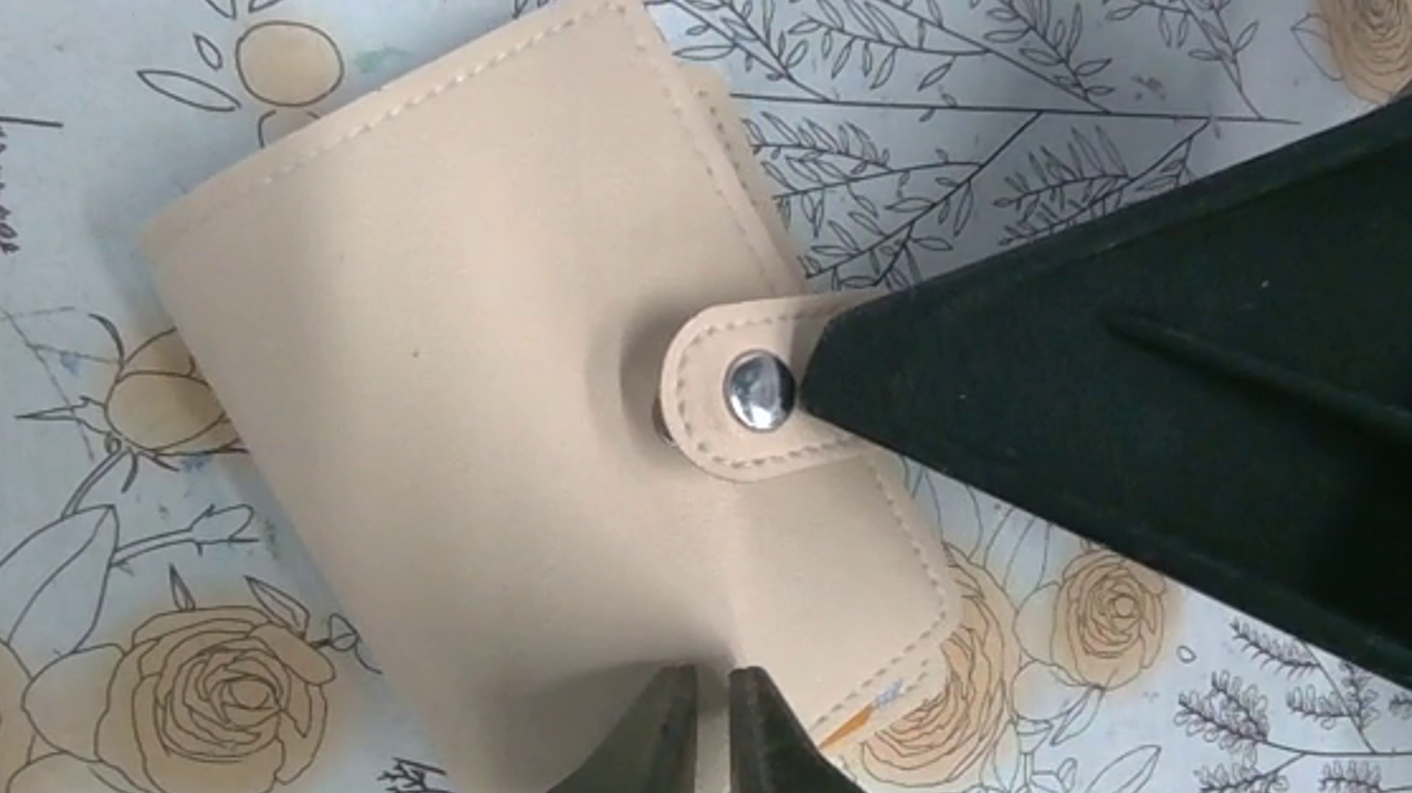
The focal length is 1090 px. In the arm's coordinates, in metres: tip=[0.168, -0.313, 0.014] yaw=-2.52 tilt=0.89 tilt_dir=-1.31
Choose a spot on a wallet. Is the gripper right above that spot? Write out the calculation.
Wallet: pixel (480, 279)
Spot straight below the gripper: (701, 683)
Error right in the image ~ -0.031 m
Error up in the image ~ 0.053 m
Image right, in the arm's axes = (cos(yaw), sin(yaw)) = (cos(-2.52), sin(-2.52)) = (-0.813, -0.582)
Image up, in the arm's axes = (-sin(yaw), cos(yaw)) = (0.582, -0.813)
Move = error right * image right + error up * image up = -0.031 * (-0.813, -0.582) + 0.053 * (0.582, -0.813) = (0.056, -0.025) m
Goal = tip + move = (0.168, -0.313) + (0.056, -0.025) = (0.224, -0.338) m
Distance to move = sqrt(0.056**2 + (-0.025)**2) = 0.061 m
Lined up (within 0.02 m)? 0.061 >= 0.02, so no
